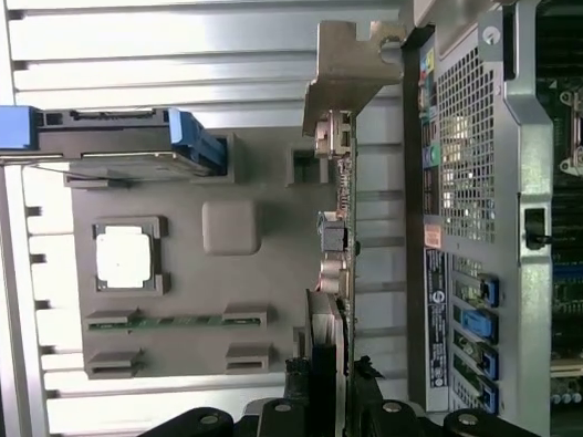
| point x=403, y=360 depth value | 0.38 metres |
| deeper object, the gpu near x=333, y=259 vs the silver hard drive near x=102, y=145 | the silver hard drive |
| the CPU near x=125, y=255–the holder near x=271, y=248 distance | 0.12 metres |
| the RAM stick near x=173, y=321 z distance from camera | 0.36 metres |
